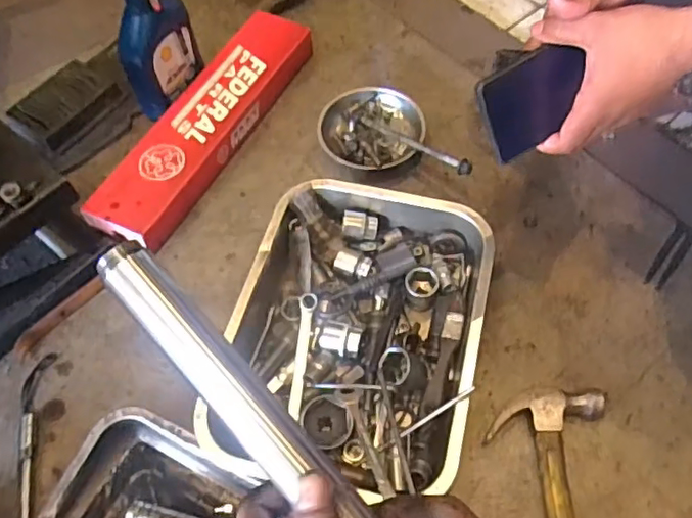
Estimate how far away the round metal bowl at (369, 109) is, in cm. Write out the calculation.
Edge pixels: (317, 128), (426, 128)
Actual span ≈ 15.6 cm
Span in the image = 426 − 317 = 109 px
Focal length ≈ 600 px
Distance from the camera = focal length × actual span ÷ span in the image = 600 × 15.6 ÷ 109 = 85.9 cm
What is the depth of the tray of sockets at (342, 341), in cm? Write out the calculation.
Edge pixels: (362, 184), (364, 500)
Actual span ≈ 36.0 cm
Span in the image = √((364 − 362)² + (500 − 184)²) = 316 px
Distance from the camera = focal length × actual span ÷ span in the image = 600 × 36.0 ÷ 316 = 68.4 cm
